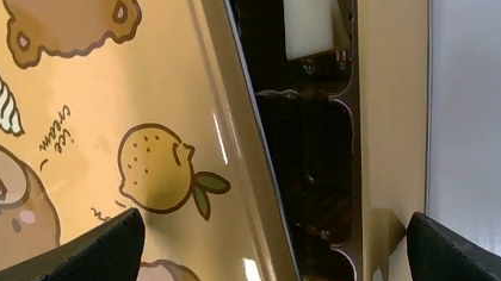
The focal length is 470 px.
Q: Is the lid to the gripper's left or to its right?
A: left
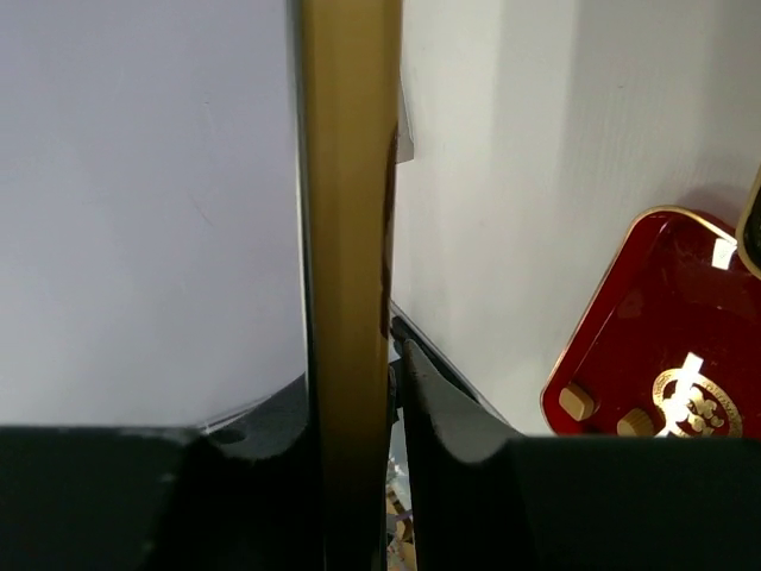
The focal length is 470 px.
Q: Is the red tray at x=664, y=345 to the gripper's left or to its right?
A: right
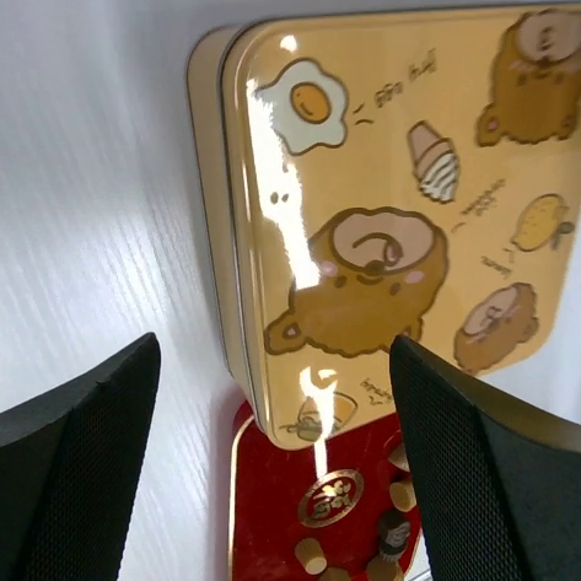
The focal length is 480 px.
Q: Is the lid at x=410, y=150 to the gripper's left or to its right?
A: right
